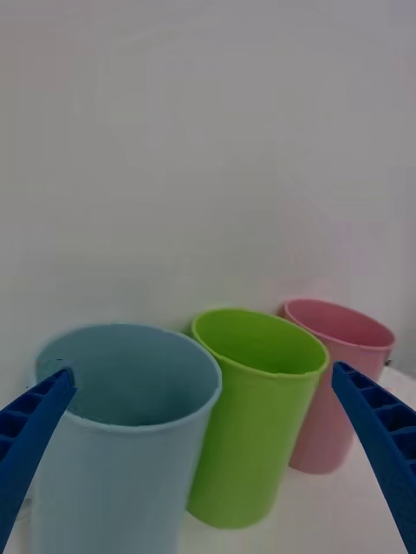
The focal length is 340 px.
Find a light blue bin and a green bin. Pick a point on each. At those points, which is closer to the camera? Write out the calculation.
Light blue bin: at (126, 459), depth: about 24.2 cm
Green bin: at (269, 377), depth: about 33.6 cm
Comparison: 24.2 < 33.6
Closer to the camera: light blue bin
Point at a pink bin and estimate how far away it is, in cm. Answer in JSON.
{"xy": [325, 437], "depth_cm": 48.8}
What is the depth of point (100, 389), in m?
0.381
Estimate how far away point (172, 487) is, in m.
0.280
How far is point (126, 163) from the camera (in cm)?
33.0
